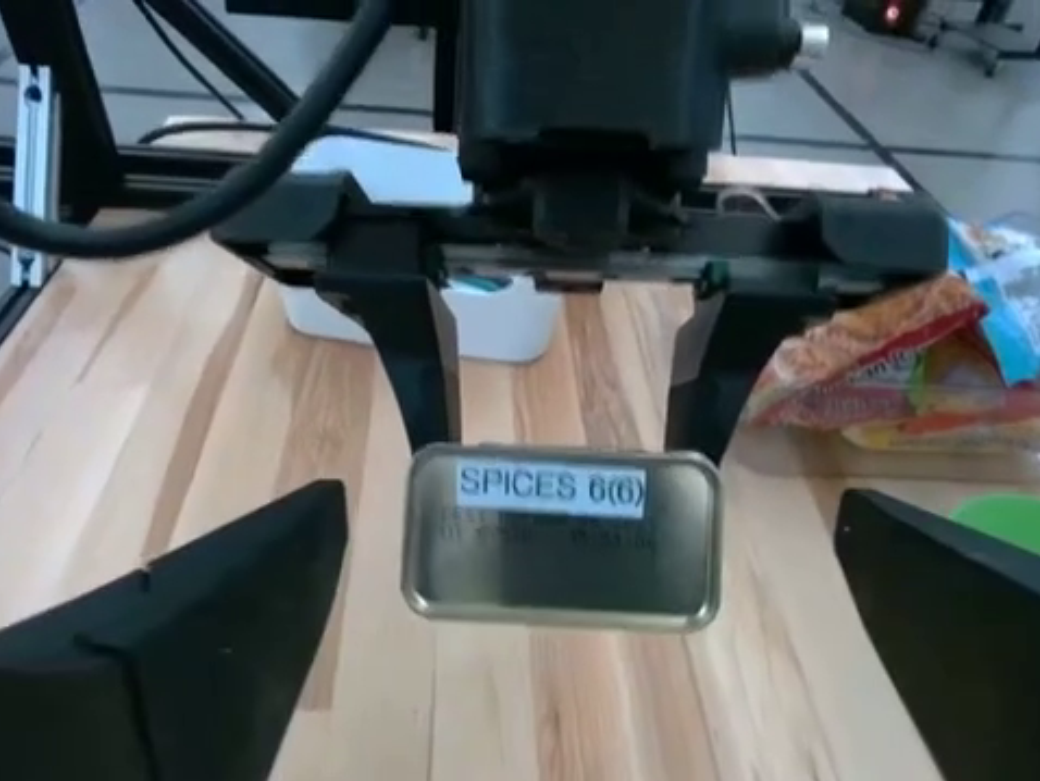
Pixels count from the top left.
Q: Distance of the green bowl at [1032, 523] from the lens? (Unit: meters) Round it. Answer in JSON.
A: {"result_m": 0.37}
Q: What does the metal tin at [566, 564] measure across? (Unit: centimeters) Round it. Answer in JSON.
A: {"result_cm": 3}
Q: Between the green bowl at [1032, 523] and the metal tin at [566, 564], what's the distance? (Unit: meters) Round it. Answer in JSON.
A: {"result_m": 0.35}
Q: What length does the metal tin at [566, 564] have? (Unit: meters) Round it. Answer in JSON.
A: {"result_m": 0.06}
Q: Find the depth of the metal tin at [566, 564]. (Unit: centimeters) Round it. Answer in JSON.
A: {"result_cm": 13}
